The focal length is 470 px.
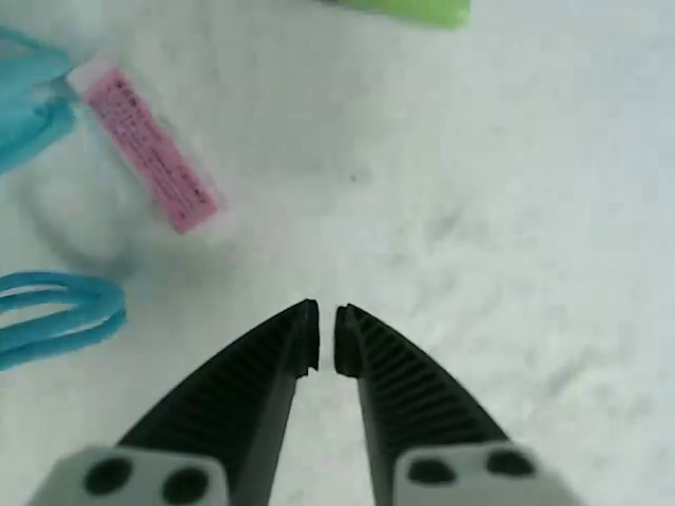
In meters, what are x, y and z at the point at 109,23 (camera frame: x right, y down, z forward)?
(-0.074, -0.071, 0.147)

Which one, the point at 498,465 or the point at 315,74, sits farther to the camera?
the point at 315,74

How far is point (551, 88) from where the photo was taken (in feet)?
0.532

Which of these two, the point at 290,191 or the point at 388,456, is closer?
the point at 388,456

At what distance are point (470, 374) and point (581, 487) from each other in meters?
0.065

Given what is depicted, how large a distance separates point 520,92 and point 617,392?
11.7cm

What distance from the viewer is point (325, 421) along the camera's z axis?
0.178m

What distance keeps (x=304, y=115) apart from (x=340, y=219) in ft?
0.120

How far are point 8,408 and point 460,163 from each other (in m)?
0.189

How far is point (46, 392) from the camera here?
0.177 m

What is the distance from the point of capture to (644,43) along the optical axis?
0.161 meters

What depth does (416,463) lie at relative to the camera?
0.077 meters

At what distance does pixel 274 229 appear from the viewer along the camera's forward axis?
0.544ft

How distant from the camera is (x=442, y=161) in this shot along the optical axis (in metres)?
0.162

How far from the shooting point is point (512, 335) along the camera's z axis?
175 millimetres

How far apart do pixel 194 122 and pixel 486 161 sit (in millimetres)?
99

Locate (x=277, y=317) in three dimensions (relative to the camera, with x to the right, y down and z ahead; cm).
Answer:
(-1.9, 1.7, 12.9)

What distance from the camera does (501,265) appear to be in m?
0.172

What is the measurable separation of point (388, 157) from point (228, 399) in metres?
0.096

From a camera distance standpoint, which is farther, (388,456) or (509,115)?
(509,115)

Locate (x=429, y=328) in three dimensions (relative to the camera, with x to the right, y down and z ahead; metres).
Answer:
(0.030, 0.027, 0.174)
